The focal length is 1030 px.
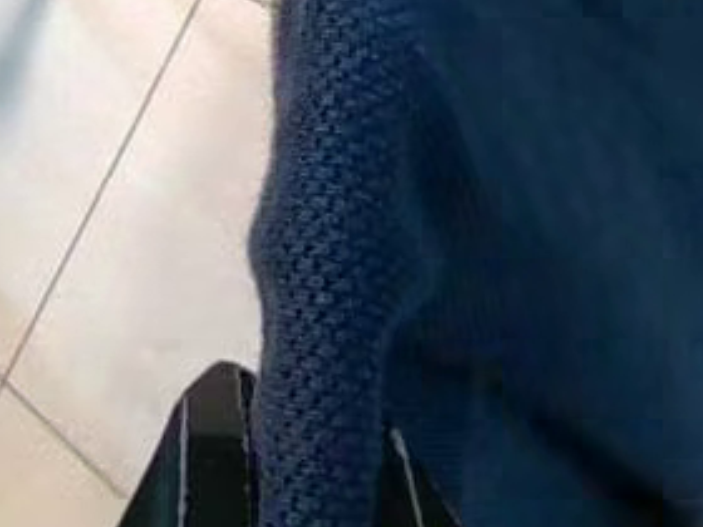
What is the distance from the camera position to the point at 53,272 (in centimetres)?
113.9

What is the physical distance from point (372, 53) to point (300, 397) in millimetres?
26

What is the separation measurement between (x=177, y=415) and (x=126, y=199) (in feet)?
3.449

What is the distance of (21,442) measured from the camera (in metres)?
1.134

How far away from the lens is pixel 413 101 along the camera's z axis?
79 mm

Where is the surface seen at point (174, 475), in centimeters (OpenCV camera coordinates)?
(-1.4, 1.7, 7.9)

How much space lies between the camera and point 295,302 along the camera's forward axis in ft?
0.245

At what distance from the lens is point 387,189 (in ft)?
0.249

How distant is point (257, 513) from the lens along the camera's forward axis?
0.075 m

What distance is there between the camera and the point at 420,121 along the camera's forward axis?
0.084 meters

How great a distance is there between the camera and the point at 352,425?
0.243 ft

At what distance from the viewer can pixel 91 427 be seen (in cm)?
109.9

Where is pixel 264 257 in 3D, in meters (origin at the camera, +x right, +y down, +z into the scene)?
(-0.007, 0.000, 0.077)

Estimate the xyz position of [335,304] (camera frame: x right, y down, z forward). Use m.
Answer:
(-0.001, 0.003, 0.074)
